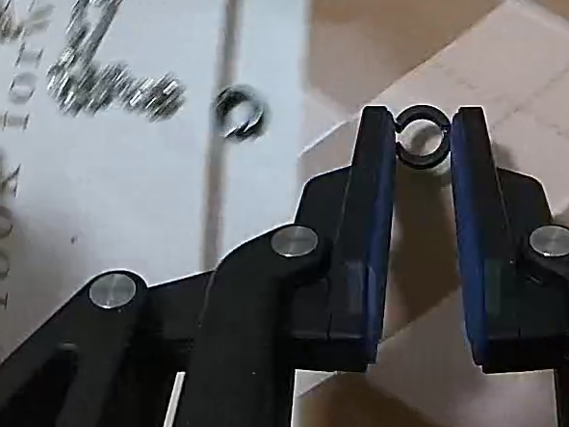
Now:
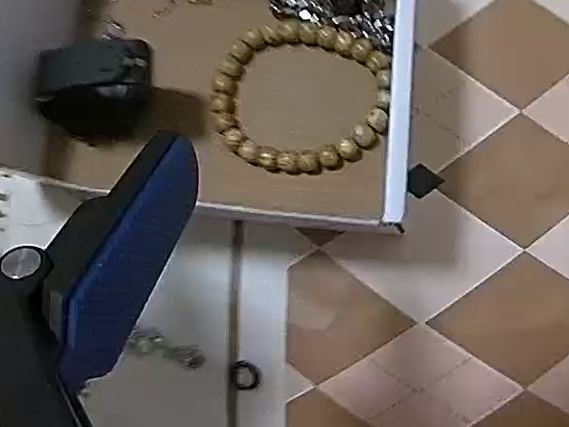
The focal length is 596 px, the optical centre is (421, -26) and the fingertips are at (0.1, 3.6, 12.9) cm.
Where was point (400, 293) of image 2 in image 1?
out of view
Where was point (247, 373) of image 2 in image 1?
[247, 110]
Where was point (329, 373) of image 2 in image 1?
[370, 92]
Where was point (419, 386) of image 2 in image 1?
[515, 102]
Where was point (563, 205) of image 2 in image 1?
out of view
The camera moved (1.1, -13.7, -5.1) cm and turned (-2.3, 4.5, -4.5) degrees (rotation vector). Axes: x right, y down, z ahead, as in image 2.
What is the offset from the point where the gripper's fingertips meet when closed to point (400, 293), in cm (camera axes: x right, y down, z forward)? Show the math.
Same point in image 1: out of view, so can't triangulate
Depth ≈ 21.4 cm
Right of the camera ≈ -0.8 cm
Down from the camera ≈ 12.8 cm
Offset = (right, down, depth) - fingertips = (-0.8, 12.8, 21.4) - (0.1, 3.6, 12.9) = (-0.9, 9.2, 8.5) cm
Would closing now pinch that exact spot? no
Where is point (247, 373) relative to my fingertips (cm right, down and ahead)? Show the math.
Same point in image 1: (247, 110)
Lens distortion: too large to triangulate
Depth ≈ 19.5 cm
Right of the camera ≈ -7.1 cm
Down from the camera ≈ 16.3 cm
Offset = (right, down, depth) - fingertips = (-7.1, 16.3, 19.5) - (0.1, 3.6, 12.9) = (-7.2, 12.7, 6.6) cm
Would closing now pinch that exact spot? no
